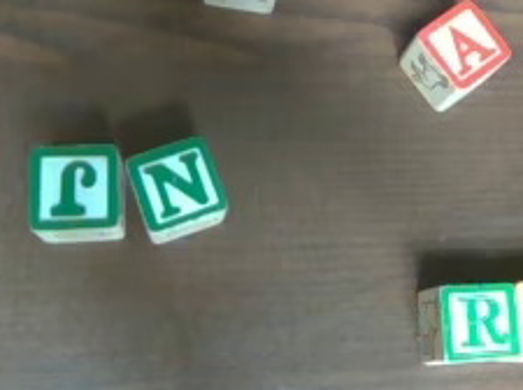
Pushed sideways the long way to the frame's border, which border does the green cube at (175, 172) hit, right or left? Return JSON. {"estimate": "right"}
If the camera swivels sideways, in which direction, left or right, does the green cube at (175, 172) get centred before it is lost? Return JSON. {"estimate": "left"}
